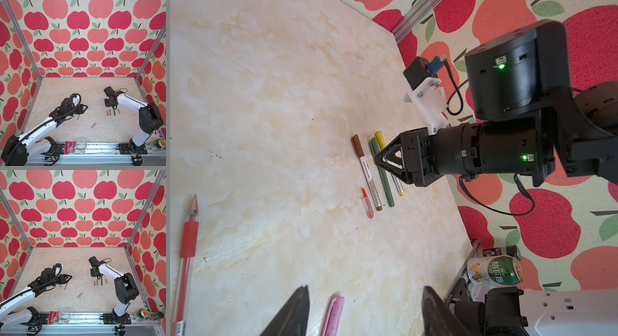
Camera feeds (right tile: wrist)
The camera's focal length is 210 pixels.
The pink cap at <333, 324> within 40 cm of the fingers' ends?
yes

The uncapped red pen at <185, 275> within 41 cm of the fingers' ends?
yes

